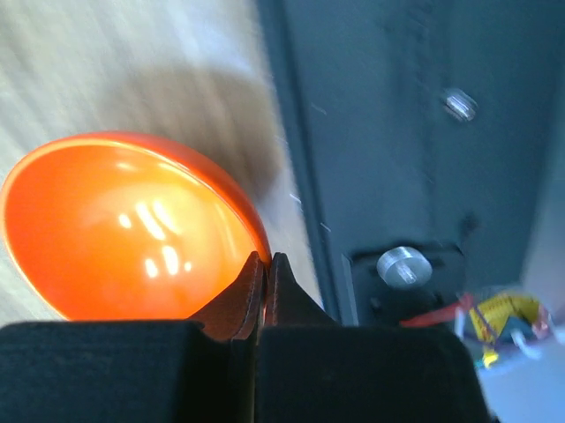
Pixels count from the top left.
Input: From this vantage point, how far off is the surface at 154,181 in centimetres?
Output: Looks like 15 cm.
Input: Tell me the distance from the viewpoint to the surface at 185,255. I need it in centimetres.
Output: It's 18 cm away.
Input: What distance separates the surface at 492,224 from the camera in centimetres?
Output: Somewhere near 20 cm.
